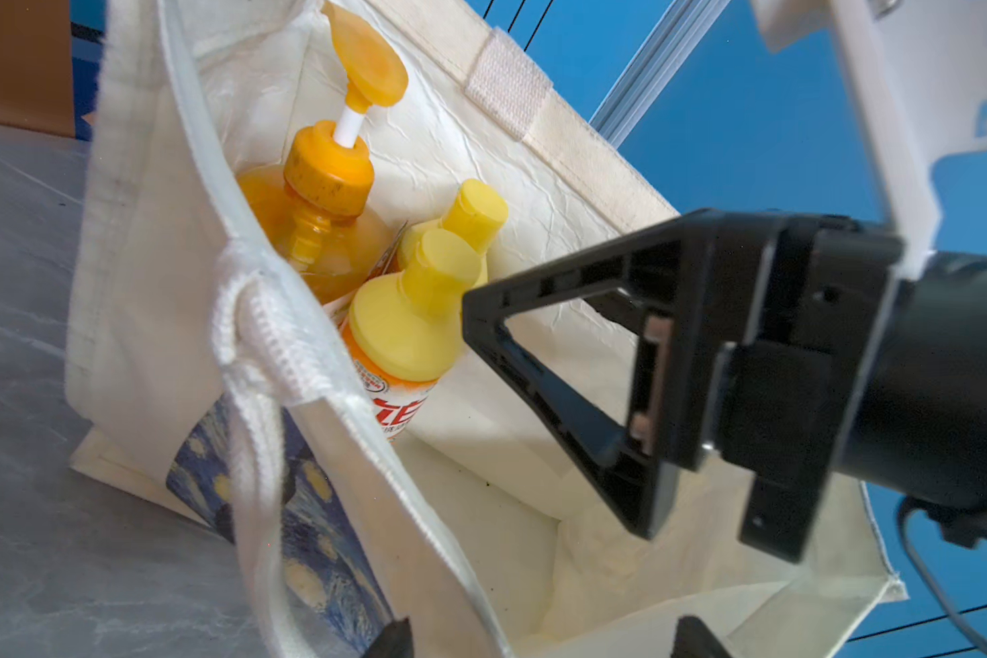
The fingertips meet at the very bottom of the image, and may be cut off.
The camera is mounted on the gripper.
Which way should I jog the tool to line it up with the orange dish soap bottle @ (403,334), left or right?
left
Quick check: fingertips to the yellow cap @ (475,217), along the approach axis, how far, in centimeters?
16.8 cm
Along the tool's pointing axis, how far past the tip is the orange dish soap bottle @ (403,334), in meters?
0.131 m
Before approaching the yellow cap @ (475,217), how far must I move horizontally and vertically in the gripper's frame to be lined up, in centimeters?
3.6 cm to the left, 5.8 cm up
